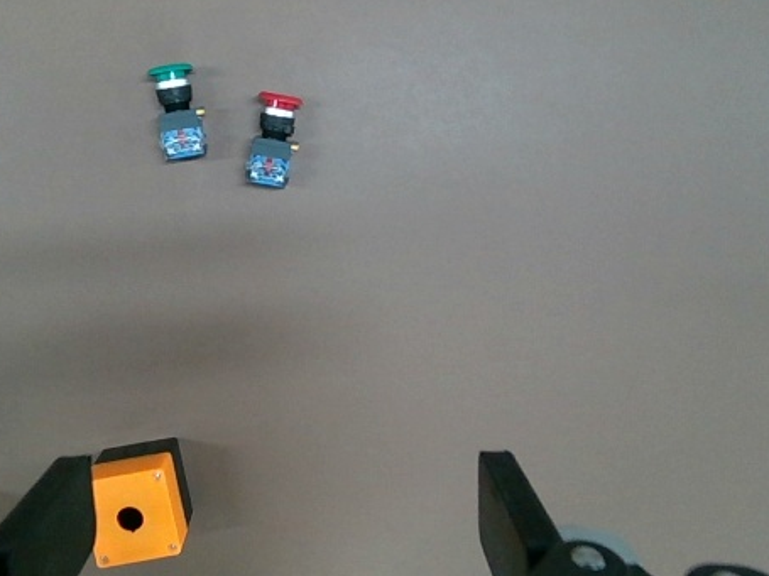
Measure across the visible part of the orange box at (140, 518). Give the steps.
True size ~ 9.6 cm
Endpoints: (128, 447), (148, 560)
Size in the image = sqrt((148 - 128)**2 + (560 - 447)**2) = 115 px
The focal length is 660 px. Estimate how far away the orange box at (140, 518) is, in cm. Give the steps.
Distance from the camera = focal length * true size / size in the image = 660 * 9.6 / 115 = 55.1 cm
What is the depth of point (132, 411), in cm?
59.9
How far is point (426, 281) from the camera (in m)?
0.593
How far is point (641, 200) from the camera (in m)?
0.590
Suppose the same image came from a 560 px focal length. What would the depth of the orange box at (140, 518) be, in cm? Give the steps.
Distance from the camera = focal length * true size / size in the image = 560 * 9.6 / 115 = 46.7 cm
